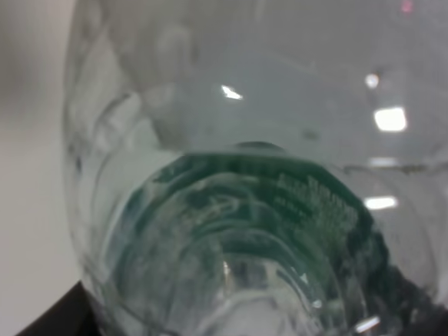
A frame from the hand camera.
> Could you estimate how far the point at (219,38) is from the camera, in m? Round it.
Its depth is about 0.30 metres.
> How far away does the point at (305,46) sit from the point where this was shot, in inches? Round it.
That's 12 inches.
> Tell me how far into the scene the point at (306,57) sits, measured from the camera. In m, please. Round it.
Maybe 0.30 metres.
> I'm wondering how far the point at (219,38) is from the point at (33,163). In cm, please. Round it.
roughly 13 centimetres
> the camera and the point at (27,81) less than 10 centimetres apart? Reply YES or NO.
NO
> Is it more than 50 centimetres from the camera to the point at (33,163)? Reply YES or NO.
NO
